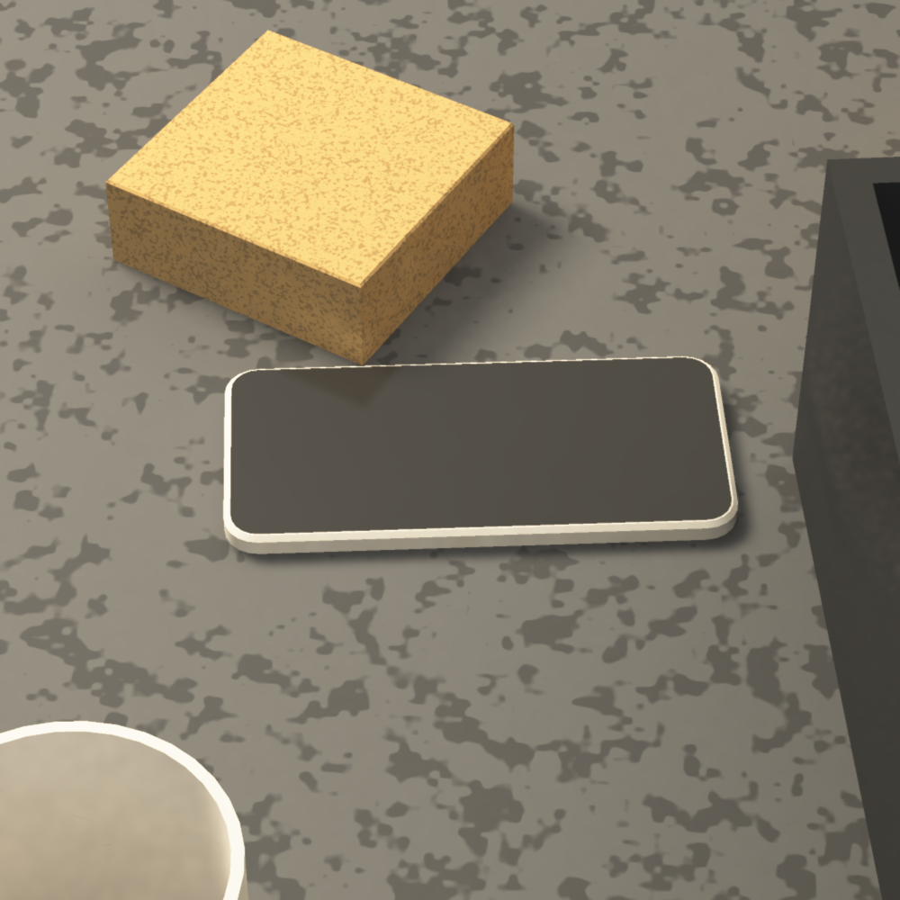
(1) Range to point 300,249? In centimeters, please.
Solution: It's 95 centimeters away.
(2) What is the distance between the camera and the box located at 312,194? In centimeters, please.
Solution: Maybe 97 centimeters.
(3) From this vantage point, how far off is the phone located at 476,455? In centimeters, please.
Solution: 92 centimeters, roughly.
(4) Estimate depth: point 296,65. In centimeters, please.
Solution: About 102 centimeters.
